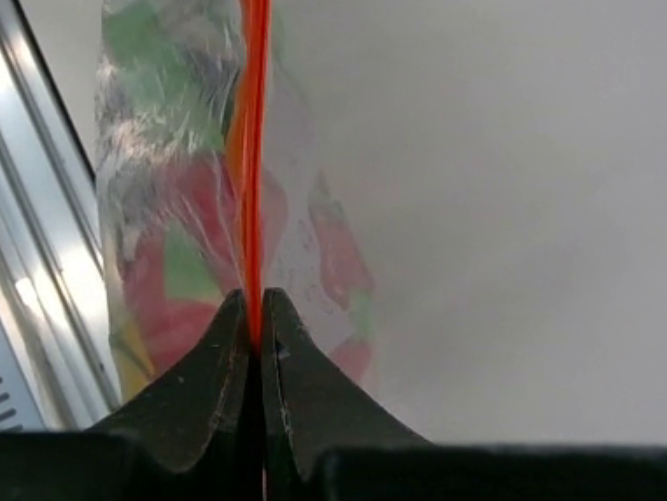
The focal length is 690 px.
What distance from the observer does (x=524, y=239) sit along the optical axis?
0.466 meters

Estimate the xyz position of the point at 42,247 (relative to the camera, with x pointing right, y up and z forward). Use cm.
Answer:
(-18.7, 0.1, 42.8)

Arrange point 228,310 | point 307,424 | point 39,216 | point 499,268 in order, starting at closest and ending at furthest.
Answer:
1. point 307,424
2. point 228,310
3. point 39,216
4. point 499,268

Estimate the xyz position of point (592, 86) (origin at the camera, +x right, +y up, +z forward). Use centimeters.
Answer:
(17.7, 11.2, 47.8)

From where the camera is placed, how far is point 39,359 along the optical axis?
0.424 meters

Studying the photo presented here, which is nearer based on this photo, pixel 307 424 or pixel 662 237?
pixel 307 424

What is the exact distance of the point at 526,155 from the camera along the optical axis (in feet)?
1.541

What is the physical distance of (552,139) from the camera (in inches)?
18.60

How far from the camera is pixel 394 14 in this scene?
0.465m

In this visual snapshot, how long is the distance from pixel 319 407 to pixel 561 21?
459 millimetres

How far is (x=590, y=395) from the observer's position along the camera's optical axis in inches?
18.31

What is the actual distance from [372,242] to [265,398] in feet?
1.199

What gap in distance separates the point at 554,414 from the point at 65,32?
1.336 feet

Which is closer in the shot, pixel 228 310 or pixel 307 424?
pixel 307 424

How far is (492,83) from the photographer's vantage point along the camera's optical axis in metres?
0.470

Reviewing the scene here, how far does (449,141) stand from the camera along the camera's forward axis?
46.4cm

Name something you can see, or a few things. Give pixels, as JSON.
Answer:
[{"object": "bag", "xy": [174, 158]}, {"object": "strip", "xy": [249, 134]}]

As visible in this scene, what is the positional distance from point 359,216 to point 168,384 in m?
0.367
